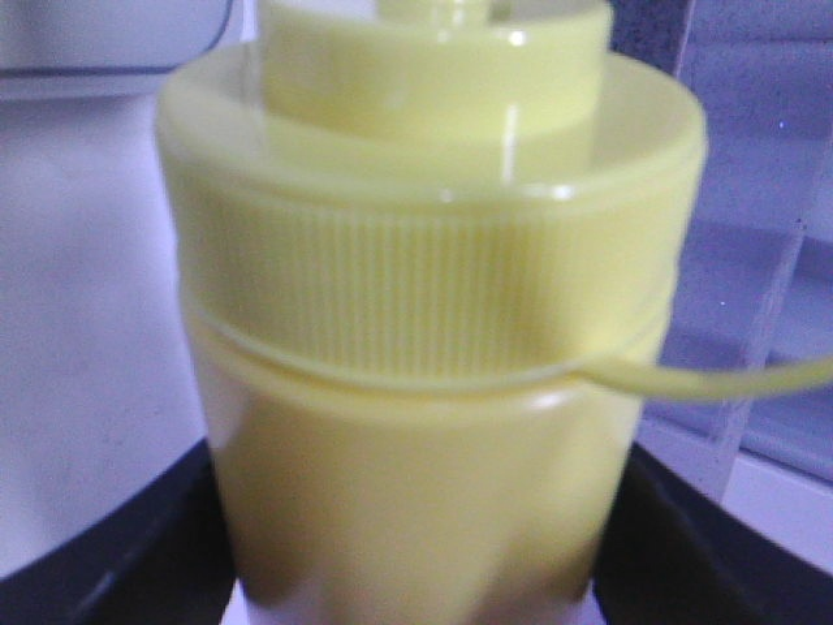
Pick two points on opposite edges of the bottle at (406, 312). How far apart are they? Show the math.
Physical size ≈ 6.4 cm
Edge pixels: (185, 312), (669, 312)
Size in pixels = 669 − 185 = 484 px
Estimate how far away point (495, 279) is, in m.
0.059
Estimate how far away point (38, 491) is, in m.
0.191
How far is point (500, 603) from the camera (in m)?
0.080
